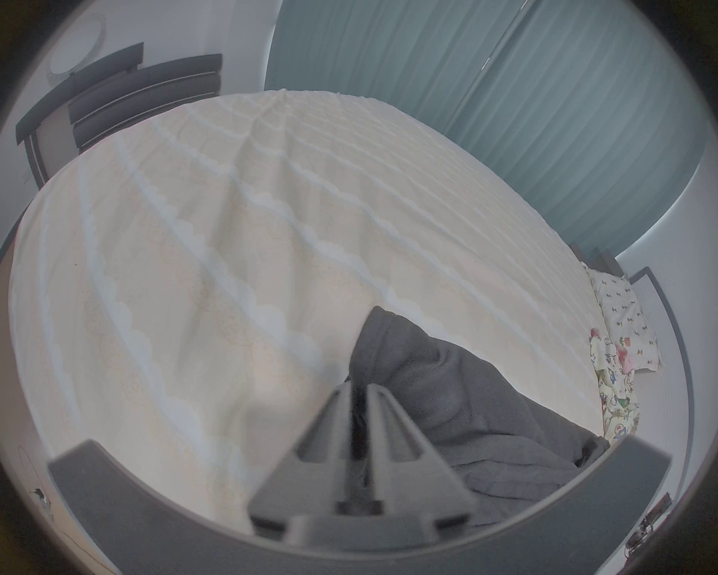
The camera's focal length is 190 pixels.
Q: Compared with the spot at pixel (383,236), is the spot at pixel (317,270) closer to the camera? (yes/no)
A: Yes.
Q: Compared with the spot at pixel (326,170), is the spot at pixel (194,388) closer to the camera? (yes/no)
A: Yes.
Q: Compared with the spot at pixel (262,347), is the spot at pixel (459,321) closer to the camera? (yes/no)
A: No.
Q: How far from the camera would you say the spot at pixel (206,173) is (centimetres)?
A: 15.3
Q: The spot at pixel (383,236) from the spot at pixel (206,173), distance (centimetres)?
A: 19.8
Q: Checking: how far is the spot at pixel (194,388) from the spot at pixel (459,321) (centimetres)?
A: 20.6
